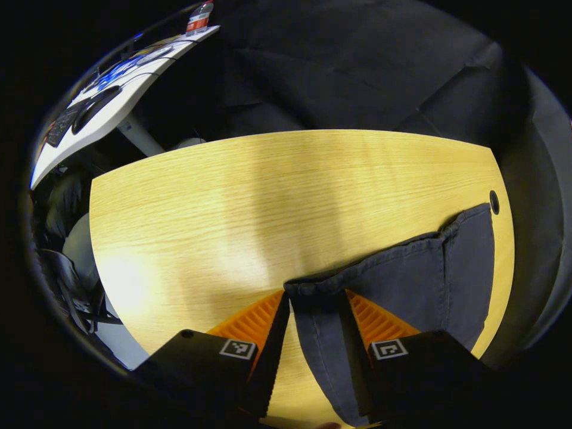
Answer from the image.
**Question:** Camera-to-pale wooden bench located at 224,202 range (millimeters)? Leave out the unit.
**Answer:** 158

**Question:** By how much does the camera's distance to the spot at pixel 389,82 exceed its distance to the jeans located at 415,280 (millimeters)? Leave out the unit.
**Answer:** 198

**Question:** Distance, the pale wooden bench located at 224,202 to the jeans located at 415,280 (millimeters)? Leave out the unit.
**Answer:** 204

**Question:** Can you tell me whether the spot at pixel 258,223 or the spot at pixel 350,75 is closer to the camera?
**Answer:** spot at pixel 258,223

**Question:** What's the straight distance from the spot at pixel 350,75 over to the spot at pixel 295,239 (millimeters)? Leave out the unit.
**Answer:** 556

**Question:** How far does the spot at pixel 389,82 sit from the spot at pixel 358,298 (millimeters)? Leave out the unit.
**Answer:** 590

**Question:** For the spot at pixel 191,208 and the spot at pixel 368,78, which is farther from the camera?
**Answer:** spot at pixel 368,78

